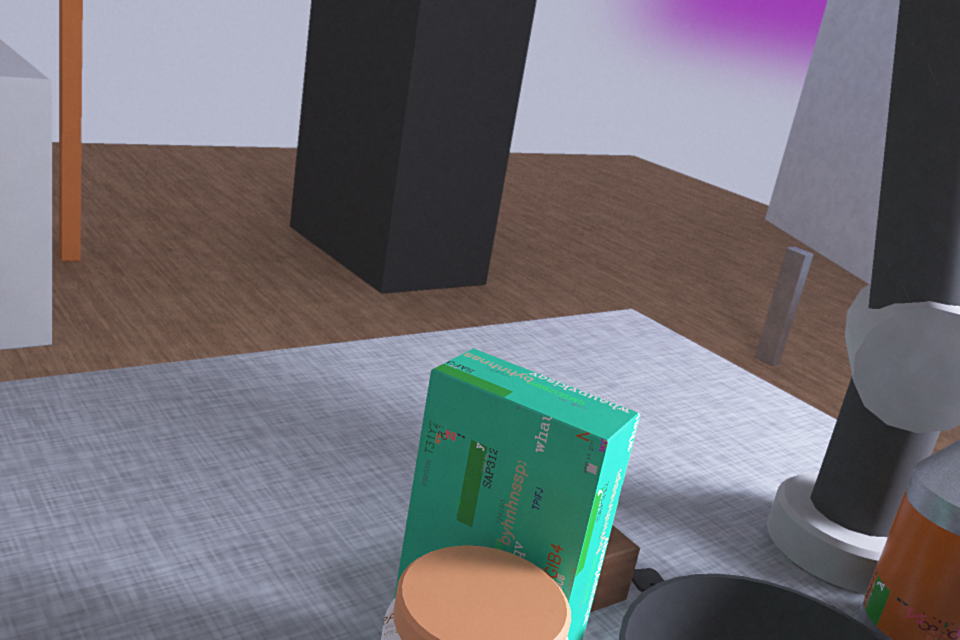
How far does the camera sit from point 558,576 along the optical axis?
0.424 meters

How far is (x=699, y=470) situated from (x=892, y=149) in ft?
0.993

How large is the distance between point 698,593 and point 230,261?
2.956 meters

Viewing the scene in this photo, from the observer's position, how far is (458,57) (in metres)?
3.029

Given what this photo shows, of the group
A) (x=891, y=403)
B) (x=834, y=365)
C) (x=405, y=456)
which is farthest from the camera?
(x=834, y=365)

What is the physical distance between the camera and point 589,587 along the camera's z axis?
1.475ft

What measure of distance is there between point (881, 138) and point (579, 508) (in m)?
4.527

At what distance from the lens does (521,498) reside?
42.4 cm

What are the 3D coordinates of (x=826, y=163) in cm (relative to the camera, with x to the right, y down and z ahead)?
(180.2, -81.4, 484.4)

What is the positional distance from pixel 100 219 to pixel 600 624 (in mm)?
3304

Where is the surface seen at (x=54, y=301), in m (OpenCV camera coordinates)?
(-1.243, -0.054, 2.720)

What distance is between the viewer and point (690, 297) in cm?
377.0

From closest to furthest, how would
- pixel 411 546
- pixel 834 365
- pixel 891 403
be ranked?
pixel 411 546 < pixel 891 403 < pixel 834 365

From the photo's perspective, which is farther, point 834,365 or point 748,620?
point 834,365

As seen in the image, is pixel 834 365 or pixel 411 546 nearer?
pixel 411 546

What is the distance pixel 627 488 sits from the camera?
0.714 m

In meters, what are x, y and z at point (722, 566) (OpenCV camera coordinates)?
(0.166, 0.169, 0.637)

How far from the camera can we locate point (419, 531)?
46.1cm

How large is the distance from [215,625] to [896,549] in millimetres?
402

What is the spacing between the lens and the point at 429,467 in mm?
448

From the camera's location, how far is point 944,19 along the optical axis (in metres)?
0.534

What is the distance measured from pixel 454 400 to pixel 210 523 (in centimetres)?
24.0
